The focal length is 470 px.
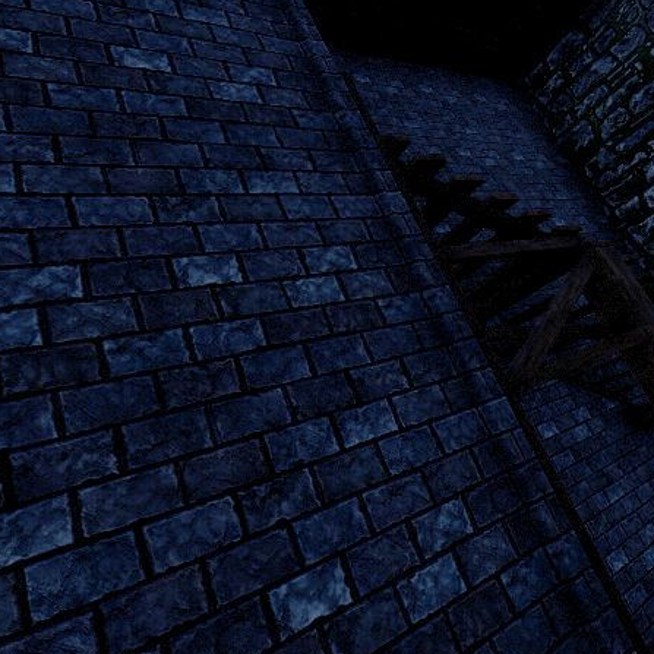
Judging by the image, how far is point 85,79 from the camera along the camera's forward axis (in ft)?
8.04

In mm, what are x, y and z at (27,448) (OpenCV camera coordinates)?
(-1073, 431, 1624)

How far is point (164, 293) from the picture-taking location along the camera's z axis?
6.99ft

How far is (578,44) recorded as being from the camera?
9.36 m

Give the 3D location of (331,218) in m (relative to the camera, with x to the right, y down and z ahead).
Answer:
(0.02, -0.67, 2.87)

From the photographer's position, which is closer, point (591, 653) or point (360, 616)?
point (360, 616)

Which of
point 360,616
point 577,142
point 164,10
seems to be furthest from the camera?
point 577,142

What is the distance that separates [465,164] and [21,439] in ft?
25.6

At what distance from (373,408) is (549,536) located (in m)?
1.13

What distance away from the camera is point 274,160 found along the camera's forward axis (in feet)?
9.39

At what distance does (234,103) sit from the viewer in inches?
115

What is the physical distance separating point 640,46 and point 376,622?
10.6 metres

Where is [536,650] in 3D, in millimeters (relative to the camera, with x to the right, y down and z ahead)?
(941, 1461, 2246)

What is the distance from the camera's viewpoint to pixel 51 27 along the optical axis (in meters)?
2.50

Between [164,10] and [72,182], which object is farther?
[164,10]

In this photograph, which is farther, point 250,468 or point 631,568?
point 631,568

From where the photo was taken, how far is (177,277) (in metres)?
2.20

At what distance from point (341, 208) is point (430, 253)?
658 mm

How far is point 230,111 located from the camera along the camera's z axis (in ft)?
9.42

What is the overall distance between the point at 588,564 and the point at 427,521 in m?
0.97

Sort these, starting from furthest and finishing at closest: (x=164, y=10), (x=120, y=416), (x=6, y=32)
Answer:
(x=164, y=10) > (x=6, y=32) > (x=120, y=416)

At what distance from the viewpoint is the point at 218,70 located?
299cm

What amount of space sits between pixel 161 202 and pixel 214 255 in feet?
1.27
